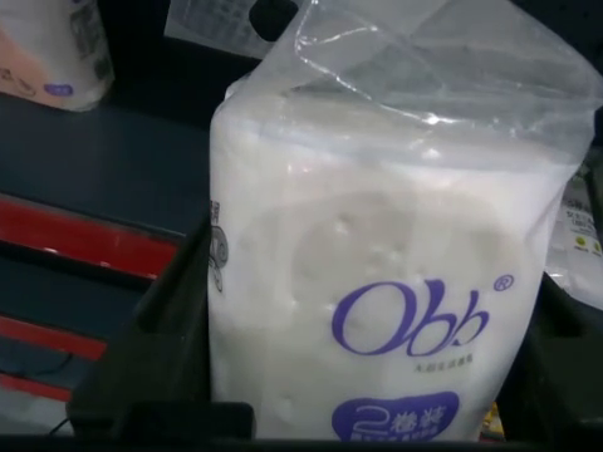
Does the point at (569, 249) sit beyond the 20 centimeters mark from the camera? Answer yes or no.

yes

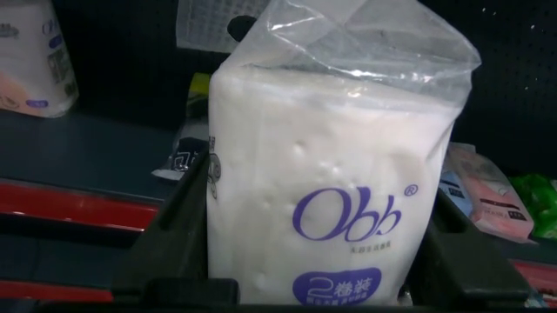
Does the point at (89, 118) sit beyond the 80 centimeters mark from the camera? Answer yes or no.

no

